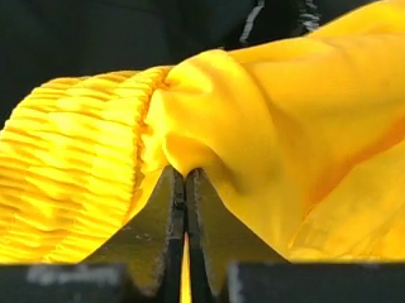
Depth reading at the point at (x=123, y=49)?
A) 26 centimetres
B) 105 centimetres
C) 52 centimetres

C) 52 centimetres

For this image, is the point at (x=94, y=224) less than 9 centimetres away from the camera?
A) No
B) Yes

A) No

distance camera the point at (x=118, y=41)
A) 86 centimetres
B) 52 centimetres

B) 52 centimetres

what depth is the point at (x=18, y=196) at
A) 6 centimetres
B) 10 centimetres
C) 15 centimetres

C) 15 centimetres

